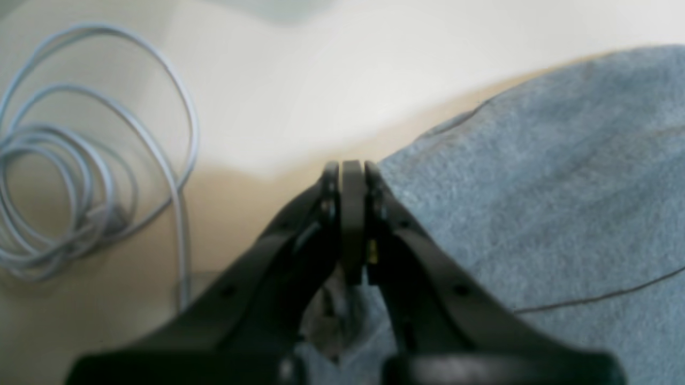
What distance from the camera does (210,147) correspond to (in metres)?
0.19

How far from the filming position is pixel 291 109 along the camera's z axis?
19.2cm

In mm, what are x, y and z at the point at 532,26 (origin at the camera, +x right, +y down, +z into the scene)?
(127, -116, 198)

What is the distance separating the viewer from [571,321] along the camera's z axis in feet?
0.63

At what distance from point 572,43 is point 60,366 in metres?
0.40

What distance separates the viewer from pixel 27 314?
180mm

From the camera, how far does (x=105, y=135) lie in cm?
18.8

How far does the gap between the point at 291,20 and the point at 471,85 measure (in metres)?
0.13

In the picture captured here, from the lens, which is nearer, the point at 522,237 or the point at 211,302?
the point at 211,302

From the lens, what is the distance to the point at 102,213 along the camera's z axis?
0.18 m

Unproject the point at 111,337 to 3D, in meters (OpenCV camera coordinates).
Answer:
(-0.148, 0.089, 0.179)

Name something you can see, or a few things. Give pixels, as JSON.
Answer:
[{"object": "coiled cable", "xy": [81, 161]}]

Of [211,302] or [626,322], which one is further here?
[626,322]

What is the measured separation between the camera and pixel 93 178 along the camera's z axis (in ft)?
0.61

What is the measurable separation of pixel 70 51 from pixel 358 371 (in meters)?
0.28

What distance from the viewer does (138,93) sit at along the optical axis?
0.624 feet

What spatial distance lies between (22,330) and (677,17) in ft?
1.62
